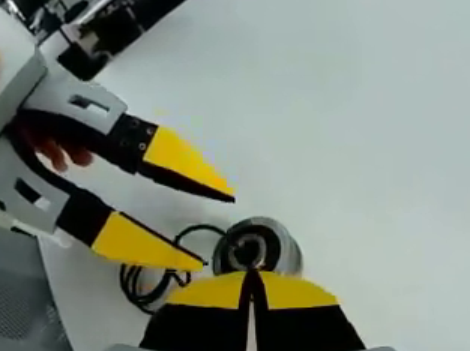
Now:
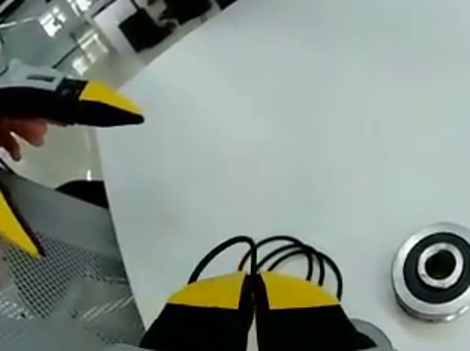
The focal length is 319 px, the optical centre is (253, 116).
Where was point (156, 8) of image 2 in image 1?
[89, 41]
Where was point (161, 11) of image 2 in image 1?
[93, 43]
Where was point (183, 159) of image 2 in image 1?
[88, 185]
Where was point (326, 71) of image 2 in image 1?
[199, 94]
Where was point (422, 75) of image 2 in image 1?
[275, 87]
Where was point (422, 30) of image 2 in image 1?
[286, 44]
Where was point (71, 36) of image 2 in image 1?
hidden
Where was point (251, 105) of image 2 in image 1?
hidden
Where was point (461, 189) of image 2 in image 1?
[292, 185]
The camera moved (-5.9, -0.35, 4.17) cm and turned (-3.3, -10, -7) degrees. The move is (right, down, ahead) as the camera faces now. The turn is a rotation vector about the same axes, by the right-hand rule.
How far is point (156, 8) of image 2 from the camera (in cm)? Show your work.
Same point in image 1: (89, 41)
Lens distortion: too large to triangulate
Depth by eye: about 365.7 cm
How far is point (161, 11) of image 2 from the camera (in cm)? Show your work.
Same point in image 1: (93, 43)
Lens distortion: too large to triangulate
Depth by eye: about 366.8 cm
